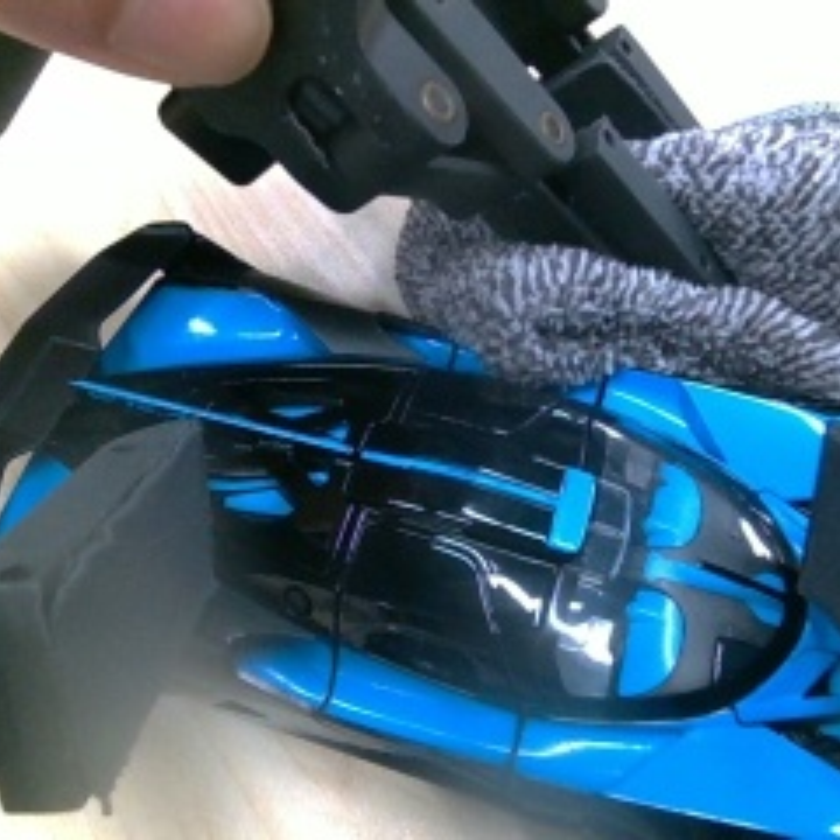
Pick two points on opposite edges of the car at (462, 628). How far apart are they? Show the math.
Physical size ≈ 5.3 cm
Edge pixels: (425, 765), (529, 387)
Apparent size = √((529 - 425)² + (765 - 387)²) = 392 px
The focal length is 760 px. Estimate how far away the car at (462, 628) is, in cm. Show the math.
Depth = focal length × physical size / apparent size = 760 × 5.3 / 392 = 10.3 cm
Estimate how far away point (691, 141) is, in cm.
11.7
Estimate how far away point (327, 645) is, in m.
0.098
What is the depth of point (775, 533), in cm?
10.5
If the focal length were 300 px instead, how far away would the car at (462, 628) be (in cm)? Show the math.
Depth = focal length × physical size / apparent size = 300 × 5.3 / 392 = 4.1 cm
